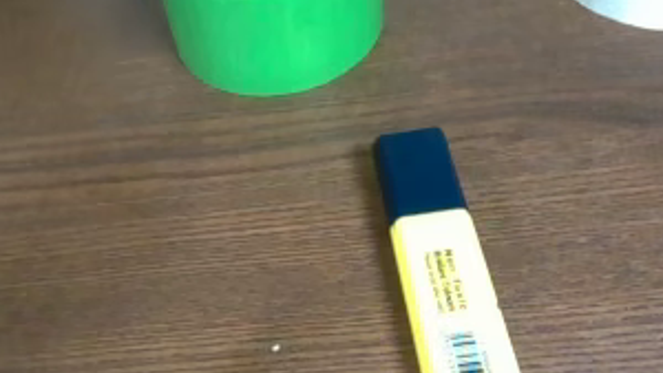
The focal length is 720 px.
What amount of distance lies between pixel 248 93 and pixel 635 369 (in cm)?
16.3

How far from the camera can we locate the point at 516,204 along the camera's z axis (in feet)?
0.810

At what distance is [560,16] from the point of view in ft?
0.984

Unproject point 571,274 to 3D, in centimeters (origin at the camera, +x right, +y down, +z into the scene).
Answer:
(7.2, 2.7, 23.0)

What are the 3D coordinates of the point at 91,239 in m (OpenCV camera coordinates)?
(-0.086, 0.019, 0.247)

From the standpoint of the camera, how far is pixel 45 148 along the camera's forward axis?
0.275 metres

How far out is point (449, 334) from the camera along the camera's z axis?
0.667 ft

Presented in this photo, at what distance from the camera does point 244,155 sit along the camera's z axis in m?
0.267

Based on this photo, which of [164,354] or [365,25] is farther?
[365,25]

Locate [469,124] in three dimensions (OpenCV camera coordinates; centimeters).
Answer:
(4.9, -2.2, 26.9)

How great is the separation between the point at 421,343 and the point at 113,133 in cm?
14.8

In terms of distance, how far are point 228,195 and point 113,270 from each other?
0.159ft

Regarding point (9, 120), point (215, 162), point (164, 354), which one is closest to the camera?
point (164, 354)

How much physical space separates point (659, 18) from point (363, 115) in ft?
0.385

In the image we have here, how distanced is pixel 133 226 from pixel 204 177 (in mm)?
32

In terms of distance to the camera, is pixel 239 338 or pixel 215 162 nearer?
pixel 239 338

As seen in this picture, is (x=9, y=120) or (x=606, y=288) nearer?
(x=606, y=288)

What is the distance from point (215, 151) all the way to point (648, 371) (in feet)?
0.516

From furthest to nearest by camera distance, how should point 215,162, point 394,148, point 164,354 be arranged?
point 215,162, point 394,148, point 164,354

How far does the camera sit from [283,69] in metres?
0.273

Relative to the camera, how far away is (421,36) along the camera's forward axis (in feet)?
0.980

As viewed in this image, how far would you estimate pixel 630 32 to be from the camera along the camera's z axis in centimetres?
29.3

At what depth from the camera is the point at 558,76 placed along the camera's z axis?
281 millimetres
